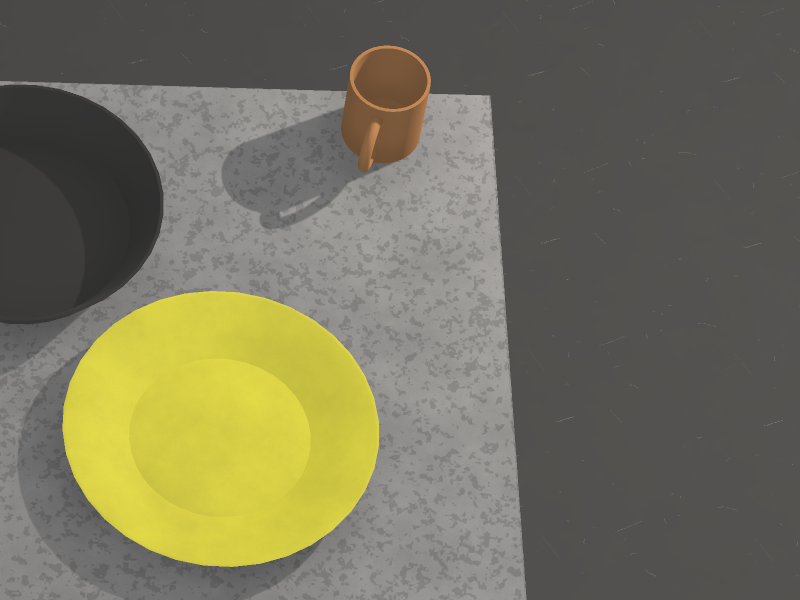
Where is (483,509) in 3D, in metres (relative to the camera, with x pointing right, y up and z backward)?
(0.069, -0.173, -2.705)

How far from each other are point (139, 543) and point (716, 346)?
4.261ft

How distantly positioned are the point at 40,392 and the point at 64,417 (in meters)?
0.047

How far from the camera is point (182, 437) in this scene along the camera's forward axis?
2704 millimetres

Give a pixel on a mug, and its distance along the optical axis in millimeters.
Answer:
[385, 105], 2906 millimeters

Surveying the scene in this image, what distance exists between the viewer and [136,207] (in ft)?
9.207

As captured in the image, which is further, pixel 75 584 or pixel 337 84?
pixel 337 84

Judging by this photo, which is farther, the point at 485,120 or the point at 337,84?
the point at 337,84

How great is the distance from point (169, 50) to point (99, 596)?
4.602 ft

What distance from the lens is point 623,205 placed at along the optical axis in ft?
12.706

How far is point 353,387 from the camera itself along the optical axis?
107.50 inches

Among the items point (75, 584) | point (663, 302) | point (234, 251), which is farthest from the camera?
point (663, 302)

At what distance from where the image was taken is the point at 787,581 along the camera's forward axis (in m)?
3.628

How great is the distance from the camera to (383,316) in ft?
9.165

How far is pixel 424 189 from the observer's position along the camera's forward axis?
2.868 meters

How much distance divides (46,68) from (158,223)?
3.804ft

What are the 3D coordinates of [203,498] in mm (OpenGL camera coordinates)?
(-161, -163, -2676)

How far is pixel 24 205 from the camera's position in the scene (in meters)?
2.808
